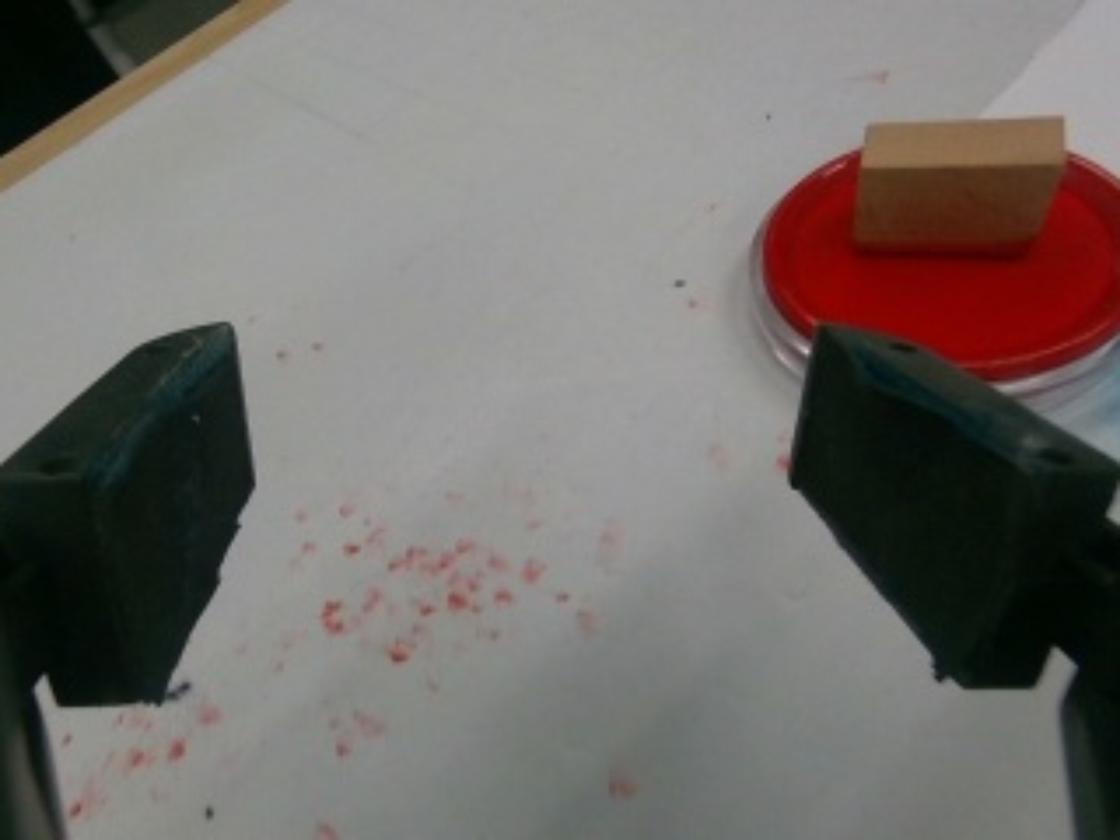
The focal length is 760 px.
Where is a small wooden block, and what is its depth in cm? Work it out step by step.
Location: (960, 180)
Endpoints: (960, 120), (960, 253)
Size in the image = 253 - 120 = 133 px
True size ~ 2.7 cm
Depth = focal length * true size / size in the image = 760 * 2.7 / 133 = 15.4 cm
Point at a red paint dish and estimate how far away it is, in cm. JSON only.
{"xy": [1027, 316], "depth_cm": 15.3}
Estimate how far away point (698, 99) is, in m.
0.249
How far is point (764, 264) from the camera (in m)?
0.178
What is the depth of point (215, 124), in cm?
33.9
